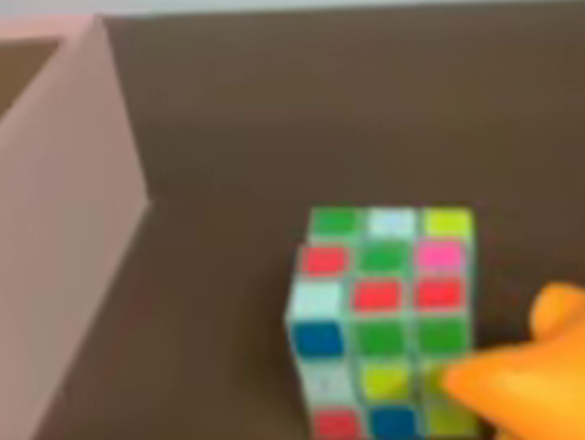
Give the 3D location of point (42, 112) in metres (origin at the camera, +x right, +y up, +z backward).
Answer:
(-0.093, 0.041, -0.353)

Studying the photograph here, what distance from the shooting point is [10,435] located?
33.3 centimetres

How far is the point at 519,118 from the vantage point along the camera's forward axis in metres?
0.483

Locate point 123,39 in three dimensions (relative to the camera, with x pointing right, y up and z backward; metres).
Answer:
(-0.112, 0.121, -0.624)

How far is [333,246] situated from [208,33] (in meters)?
0.330

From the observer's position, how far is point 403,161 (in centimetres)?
46.3

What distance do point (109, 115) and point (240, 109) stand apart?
0.408ft

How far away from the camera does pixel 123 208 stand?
43.2 centimetres

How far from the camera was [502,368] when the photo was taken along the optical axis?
26.7cm

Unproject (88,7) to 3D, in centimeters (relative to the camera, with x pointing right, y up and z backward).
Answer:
(-14.5, 15.3, -67.1)

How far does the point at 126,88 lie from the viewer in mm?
567

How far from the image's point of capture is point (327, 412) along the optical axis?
1.056 feet

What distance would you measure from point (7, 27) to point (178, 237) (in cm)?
12.2

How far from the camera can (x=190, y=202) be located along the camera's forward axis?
457 millimetres

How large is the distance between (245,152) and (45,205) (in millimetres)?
152

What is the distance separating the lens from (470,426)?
1.045ft
